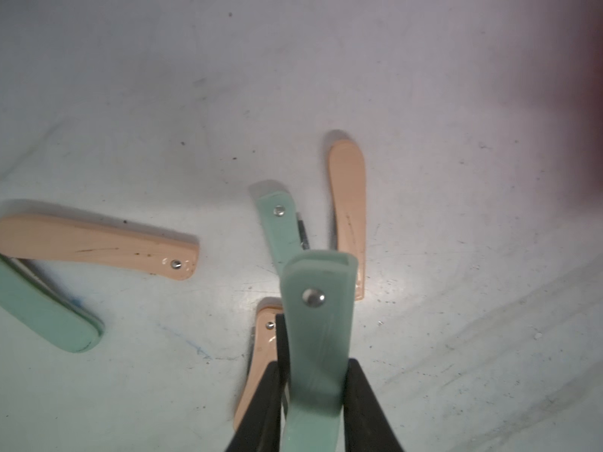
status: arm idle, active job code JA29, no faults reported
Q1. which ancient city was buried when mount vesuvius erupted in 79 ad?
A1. pompeii was buried by the eruption, along with nearby towns like herculaneum.

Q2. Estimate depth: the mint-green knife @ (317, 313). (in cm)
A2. 7.5 centimeters.

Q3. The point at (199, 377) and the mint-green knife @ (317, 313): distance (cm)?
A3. 14.9 centimeters.

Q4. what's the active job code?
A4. it's JA29

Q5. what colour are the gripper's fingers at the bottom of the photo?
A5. the gripper's fingers are black.

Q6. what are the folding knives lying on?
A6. most of them are lying on a pale, speckled and scuffed surface.

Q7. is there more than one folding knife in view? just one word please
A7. yes

